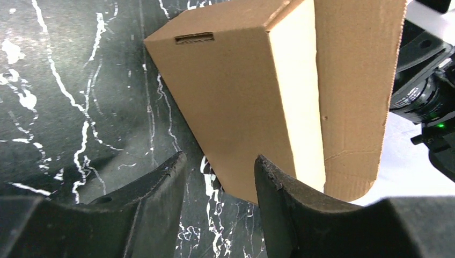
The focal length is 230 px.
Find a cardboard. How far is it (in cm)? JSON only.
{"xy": [241, 66], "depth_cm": 12.5}
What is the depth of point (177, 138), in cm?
19.3
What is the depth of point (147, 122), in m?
0.167
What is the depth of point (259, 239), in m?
0.374
